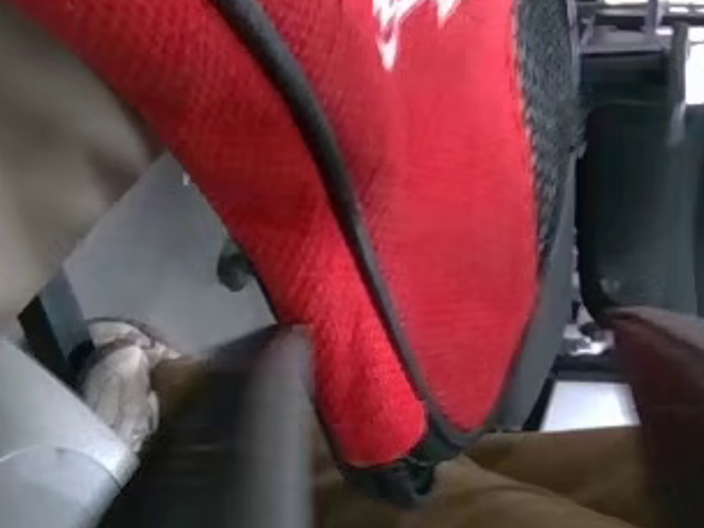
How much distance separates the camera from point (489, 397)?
0.175 metres

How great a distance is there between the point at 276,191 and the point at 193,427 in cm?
3.6

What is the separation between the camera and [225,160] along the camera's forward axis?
0.109 meters

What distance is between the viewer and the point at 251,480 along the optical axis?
7.7 centimetres

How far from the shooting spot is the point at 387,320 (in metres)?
0.133

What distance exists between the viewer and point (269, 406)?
9.1 centimetres

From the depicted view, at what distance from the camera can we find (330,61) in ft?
0.353

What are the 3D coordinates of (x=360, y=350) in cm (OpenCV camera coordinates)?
(0.1, 1.2, 13.0)

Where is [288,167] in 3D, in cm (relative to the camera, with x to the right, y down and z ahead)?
(-0.8, -1.2, 11.1)

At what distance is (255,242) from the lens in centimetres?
11.8

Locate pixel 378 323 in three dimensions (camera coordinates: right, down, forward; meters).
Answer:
(0.004, 0.009, 0.132)

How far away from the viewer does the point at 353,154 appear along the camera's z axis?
116 mm

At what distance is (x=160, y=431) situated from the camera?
3.46 inches
